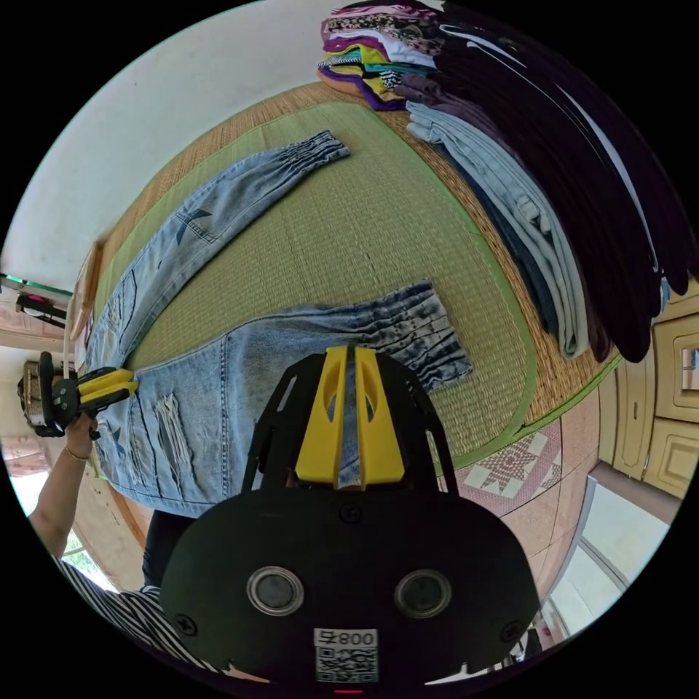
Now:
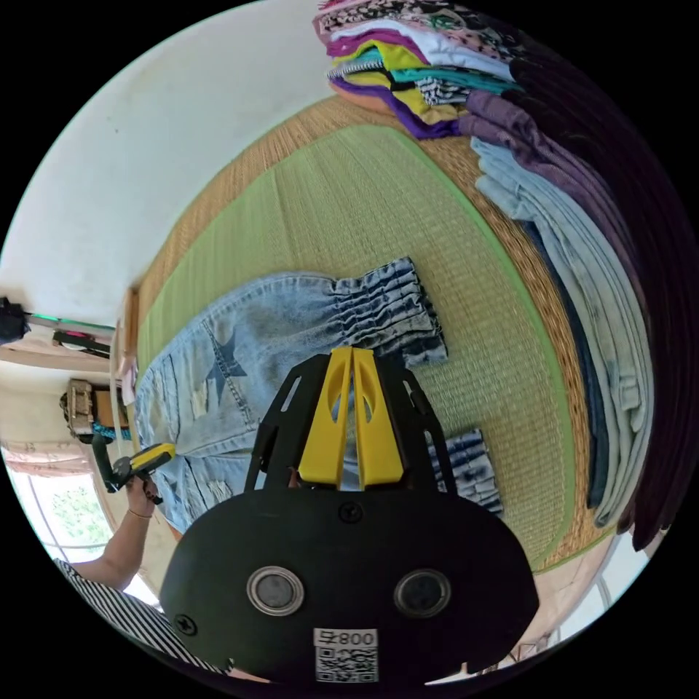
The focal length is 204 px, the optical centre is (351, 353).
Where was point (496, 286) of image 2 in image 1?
[417, 176]
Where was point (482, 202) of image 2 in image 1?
[411, 141]
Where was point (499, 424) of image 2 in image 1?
[431, 247]
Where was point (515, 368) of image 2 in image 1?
[435, 215]
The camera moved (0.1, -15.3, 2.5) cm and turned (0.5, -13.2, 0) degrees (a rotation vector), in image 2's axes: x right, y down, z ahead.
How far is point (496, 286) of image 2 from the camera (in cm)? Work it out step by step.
Same point in image 1: (417, 176)
Lens distortion: too large to triangulate
Depth ~ 13.3 cm
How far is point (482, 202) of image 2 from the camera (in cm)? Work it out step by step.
Same point in image 1: (411, 141)
Lens distortion: too large to triangulate
Depth ~ 13.7 cm
